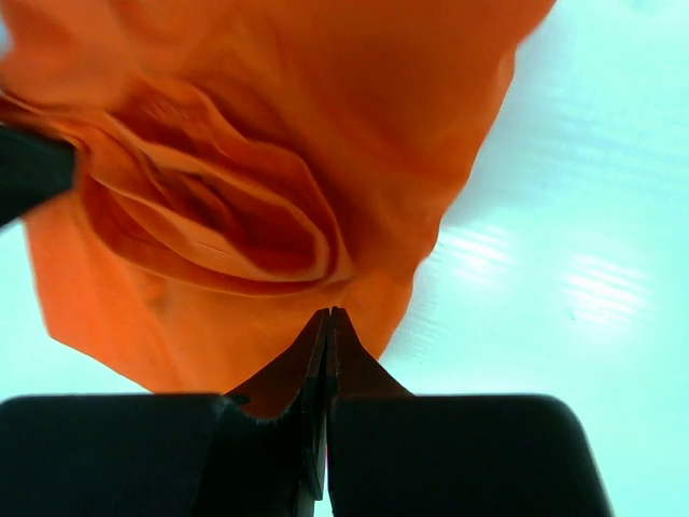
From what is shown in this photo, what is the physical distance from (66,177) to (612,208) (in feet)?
0.717

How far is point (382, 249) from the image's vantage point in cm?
15.8

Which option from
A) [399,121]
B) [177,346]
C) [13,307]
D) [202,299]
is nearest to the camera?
[399,121]

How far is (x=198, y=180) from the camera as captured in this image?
16.7cm

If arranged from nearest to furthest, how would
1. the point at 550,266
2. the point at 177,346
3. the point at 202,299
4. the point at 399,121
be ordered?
1. the point at 399,121
2. the point at 550,266
3. the point at 202,299
4. the point at 177,346

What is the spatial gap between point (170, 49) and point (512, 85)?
11.4cm

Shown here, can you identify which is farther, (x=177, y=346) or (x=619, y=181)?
(x=177, y=346)

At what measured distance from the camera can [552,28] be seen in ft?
0.400

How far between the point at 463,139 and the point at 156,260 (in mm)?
135

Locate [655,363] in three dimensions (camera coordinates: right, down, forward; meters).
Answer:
(0.120, 0.040, 0.164)

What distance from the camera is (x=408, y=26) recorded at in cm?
12.1

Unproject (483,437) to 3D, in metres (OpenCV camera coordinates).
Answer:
(0.010, 0.013, 0.031)

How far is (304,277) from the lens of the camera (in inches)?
6.36

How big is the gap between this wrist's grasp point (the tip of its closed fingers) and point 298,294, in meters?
0.028

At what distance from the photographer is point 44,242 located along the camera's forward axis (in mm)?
225

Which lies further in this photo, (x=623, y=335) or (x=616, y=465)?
(x=616, y=465)

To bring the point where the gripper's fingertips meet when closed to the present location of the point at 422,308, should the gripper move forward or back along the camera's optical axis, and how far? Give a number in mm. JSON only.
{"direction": "forward", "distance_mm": 37}

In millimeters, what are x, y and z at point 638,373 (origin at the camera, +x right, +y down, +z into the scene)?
(117, 45, 168)

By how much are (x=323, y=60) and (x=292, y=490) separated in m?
0.119

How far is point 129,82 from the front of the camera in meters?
0.157

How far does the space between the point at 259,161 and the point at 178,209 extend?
0.042 m

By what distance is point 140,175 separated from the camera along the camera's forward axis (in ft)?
0.577

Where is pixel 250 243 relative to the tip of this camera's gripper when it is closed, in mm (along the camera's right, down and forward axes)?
(-33, -26, 18)

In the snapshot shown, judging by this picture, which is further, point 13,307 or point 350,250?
point 13,307

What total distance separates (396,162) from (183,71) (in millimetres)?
81

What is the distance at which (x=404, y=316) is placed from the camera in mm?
180

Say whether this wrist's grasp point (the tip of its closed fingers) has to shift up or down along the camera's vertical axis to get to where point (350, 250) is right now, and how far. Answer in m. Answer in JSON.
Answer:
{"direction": "up", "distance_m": 0.023}
